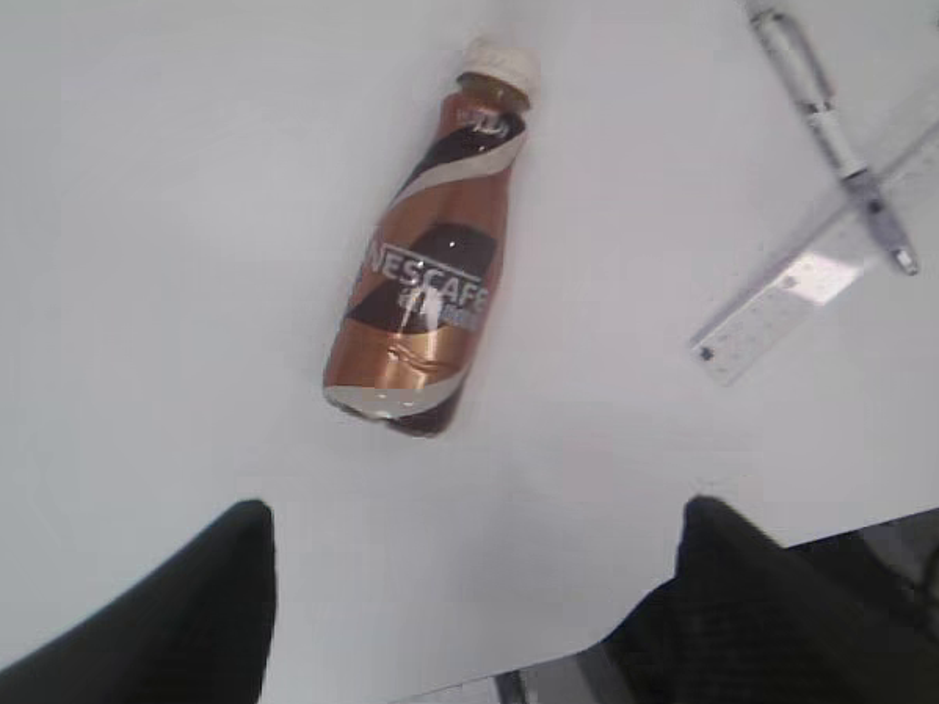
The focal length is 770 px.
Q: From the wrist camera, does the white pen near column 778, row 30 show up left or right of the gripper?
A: right
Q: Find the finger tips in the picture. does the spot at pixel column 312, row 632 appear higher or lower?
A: lower
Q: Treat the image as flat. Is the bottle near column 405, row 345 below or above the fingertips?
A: above
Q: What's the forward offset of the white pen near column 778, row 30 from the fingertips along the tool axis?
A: about 10.8 inches
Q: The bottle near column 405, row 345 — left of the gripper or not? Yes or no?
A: yes
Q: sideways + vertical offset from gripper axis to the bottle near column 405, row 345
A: left 1.0 inches, then down 1.3 inches
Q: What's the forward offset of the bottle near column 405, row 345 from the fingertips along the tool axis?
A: about 7.0 inches
